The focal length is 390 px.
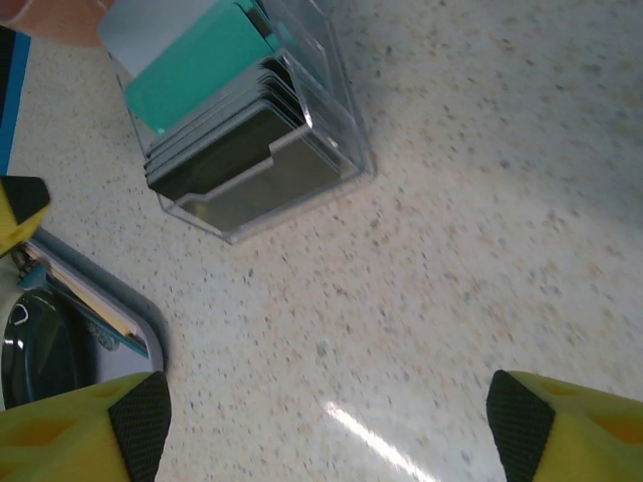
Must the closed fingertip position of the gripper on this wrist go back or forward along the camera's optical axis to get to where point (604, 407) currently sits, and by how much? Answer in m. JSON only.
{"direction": "back", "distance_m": 0.024}

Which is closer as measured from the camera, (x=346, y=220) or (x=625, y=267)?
(x=625, y=267)

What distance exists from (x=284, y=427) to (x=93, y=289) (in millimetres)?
197

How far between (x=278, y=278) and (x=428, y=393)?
0.099m

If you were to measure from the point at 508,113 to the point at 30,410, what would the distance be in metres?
0.178

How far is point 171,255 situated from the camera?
279 mm

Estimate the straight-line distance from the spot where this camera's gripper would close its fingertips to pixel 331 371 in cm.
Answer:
11.6

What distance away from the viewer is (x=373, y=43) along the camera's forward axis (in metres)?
0.194

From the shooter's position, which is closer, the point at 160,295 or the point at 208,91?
the point at 208,91

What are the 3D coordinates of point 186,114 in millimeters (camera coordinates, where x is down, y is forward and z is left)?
(-61, 185, 64)

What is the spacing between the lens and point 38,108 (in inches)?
15.92

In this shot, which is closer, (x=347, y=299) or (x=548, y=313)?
(x=548, y=313)

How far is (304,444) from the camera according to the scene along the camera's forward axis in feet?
0.696

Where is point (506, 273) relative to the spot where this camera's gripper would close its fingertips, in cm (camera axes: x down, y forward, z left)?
(-2.3, 6.6, -7.3)

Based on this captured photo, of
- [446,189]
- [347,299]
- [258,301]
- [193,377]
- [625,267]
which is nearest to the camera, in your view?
[625,267]

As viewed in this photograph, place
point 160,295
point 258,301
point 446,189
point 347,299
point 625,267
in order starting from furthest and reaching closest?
point 160,295
point 258,301
point 347,299
point 446,189
point 625,267

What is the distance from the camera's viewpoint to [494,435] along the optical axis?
91 millimetres

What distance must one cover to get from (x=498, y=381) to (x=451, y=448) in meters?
0.102

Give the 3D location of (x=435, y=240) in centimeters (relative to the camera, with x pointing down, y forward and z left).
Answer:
(-0.2, 17.6, -5.0)

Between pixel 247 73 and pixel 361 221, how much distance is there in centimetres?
8.5

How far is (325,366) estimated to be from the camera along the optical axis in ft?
0.677

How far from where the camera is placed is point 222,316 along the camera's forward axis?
0.249 metres

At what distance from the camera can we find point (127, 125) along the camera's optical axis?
313 mm

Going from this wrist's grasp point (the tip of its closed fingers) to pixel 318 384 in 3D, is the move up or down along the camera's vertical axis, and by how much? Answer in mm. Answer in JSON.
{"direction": "down", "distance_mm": 39}

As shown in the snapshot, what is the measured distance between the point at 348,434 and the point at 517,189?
0.463 feet

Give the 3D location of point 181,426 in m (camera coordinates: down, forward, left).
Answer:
(0.125, 0.269, 0.098)

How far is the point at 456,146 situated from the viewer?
17.1cm
